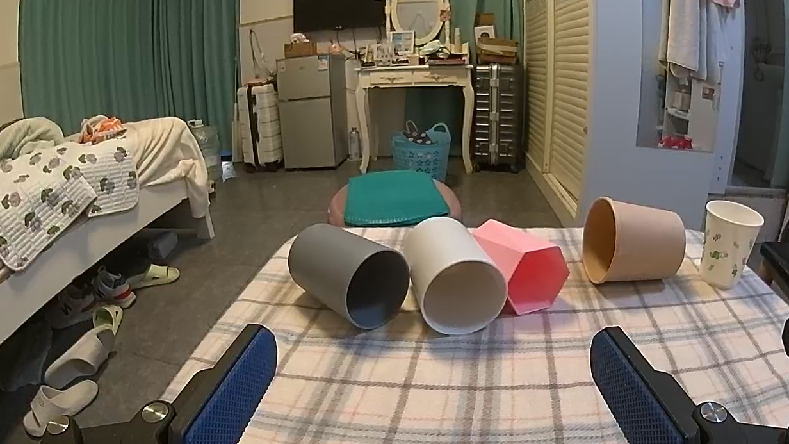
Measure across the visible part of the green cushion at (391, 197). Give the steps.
Physical size ≈ 18.6 cm
Edges: (346, 199), (442, 196)
Apparent size = √((442 − 346)² + (199 − 196)²) = 96 px
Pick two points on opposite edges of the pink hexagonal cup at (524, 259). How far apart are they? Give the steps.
Physical size ≈ 8.4 cm
Edges: (508, 226), (548, 307)
Apparent size = √((548 − 508)² + (307 − 226)²) = 90 px
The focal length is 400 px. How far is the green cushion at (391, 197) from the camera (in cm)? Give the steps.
Distance from the camera = focal length × physical size / apparent size = 400 × 18.6 / 96 = 77.5 cm
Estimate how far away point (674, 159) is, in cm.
134.4
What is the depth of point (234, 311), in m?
0.339
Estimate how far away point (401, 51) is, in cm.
256.7
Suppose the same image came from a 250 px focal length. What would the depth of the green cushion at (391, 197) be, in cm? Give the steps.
Distance from the camera = focal length × physical size / apparent size = 250 × 18.6 / 96 = 48.4 cm
